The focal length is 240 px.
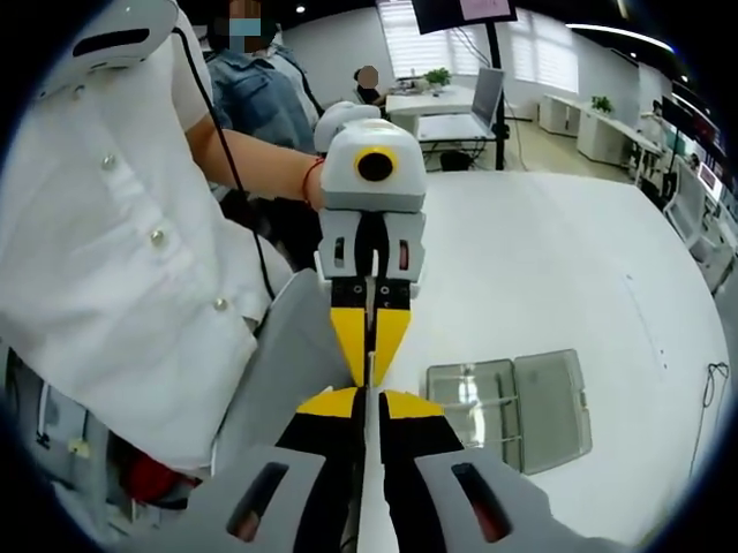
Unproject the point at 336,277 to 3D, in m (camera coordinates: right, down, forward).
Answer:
(-0.023, -0.004, 0.167)

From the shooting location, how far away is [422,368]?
1.088 feet

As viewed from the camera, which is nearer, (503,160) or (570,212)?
(570,212)

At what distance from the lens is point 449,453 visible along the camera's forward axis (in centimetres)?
5.6

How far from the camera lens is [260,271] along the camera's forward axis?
0.253 m

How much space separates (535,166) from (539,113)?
2.304 m

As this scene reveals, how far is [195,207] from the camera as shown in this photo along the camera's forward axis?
173 millimetres

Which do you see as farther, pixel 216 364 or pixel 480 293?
pixel 480 293

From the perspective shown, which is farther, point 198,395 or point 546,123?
point 546,123

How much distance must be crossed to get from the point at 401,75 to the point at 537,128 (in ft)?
8.518

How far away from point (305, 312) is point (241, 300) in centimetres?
10.3

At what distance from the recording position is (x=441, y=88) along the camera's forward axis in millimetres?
2184

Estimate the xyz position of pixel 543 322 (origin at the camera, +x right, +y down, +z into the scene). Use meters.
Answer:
(0.285, 0.064, 0.324)

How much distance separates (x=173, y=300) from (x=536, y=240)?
1.964 feet

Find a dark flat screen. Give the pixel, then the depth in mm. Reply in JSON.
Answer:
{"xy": [490, 98], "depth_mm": 562}

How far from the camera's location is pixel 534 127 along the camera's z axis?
2.990 metres

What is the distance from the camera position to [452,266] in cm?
44.0

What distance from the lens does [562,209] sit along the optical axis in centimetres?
48.6
